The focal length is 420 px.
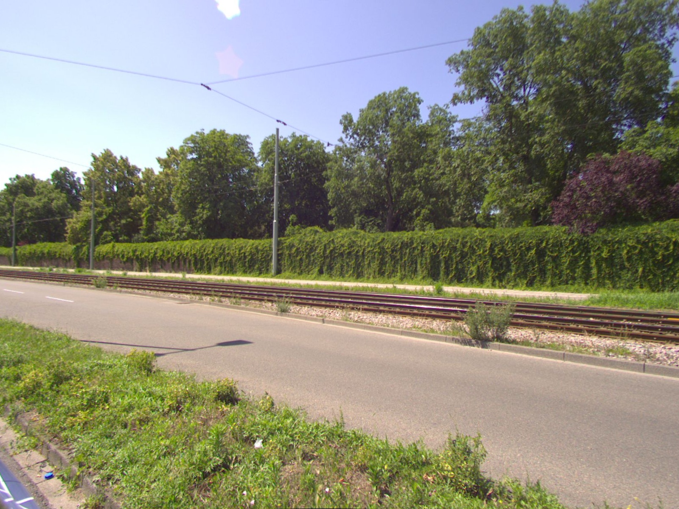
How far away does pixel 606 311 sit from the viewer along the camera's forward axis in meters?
12.9

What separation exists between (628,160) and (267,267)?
2210 centimetres

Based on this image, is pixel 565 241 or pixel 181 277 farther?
pixel 181 277

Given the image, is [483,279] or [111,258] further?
[111,258]

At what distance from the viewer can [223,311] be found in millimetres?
12556

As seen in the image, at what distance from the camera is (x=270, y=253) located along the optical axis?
3065 cm

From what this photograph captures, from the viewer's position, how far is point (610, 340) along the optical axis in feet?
27.1

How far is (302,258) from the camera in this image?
28.6 meters

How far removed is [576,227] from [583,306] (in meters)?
6.23

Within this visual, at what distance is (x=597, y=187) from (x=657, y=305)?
7.01 meters

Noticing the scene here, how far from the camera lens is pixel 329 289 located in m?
20.8

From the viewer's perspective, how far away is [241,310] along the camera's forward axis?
1286 centimetres

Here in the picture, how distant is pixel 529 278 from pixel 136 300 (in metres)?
17.1

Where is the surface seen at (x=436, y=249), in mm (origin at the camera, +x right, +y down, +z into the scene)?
(5146, -278, 22752)

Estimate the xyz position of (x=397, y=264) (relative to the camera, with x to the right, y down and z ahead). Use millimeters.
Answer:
(3274, 541, 24155)

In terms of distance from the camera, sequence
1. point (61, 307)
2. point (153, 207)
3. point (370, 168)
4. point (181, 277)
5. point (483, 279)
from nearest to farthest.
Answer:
point (61, 307), point (483, 279), point (370, 168), point (181, 277), point (153, 207)

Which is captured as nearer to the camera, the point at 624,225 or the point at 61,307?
the point at 61,307

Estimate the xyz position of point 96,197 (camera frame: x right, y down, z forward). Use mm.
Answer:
(-31220, -7184, 53473)

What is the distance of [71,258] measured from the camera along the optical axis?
54.2 m

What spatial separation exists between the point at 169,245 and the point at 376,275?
23.7 m

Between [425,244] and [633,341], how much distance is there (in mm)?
15182

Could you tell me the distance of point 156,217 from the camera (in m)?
55.6

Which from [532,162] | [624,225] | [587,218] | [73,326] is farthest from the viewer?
[532,162]
